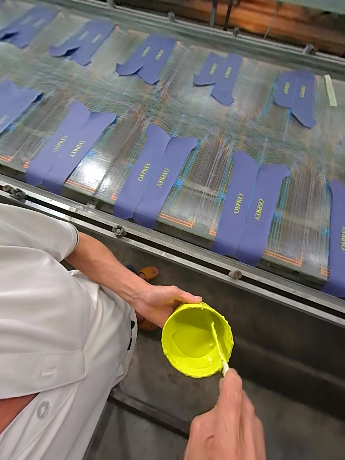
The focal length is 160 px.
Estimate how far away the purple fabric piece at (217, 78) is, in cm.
79.5
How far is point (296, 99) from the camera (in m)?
0.753
